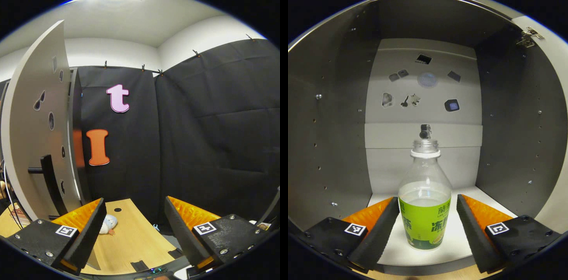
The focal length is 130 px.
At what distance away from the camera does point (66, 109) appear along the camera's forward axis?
0.385 meters

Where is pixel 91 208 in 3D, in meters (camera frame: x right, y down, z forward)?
(-0.051, 0.084, 0.108)

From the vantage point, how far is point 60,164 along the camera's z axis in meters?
0.270

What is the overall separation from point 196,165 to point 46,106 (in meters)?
0.889

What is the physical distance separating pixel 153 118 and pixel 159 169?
20.58 inches

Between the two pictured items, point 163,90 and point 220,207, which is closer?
point 220,207

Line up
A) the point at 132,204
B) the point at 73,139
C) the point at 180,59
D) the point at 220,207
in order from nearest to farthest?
1. the point at 73,139
2. the point at 220,207
3. the point at 132,204
4. the point at 180,59

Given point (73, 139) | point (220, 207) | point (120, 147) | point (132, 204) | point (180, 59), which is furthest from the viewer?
point (180, 59)

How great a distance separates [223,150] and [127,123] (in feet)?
2.456

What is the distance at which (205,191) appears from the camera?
2.326 feet

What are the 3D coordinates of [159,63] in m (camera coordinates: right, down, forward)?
(0.294, -1.248, 1.475)

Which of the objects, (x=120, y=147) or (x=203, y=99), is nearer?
(x=203, y=99)

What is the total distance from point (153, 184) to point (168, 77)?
44.73 inches

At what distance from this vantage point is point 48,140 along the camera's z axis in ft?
0.650

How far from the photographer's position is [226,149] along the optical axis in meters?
0.603

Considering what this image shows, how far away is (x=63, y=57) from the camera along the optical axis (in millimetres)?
232

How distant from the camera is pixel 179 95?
3.009 feet

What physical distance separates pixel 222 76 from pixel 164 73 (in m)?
0.657

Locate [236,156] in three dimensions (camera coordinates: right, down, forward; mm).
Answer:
(538, 97, 539)

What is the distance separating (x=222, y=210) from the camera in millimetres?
549

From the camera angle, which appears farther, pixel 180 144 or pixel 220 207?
pixel 180 144

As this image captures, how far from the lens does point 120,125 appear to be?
0.991 meters

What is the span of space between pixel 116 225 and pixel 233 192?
718mm
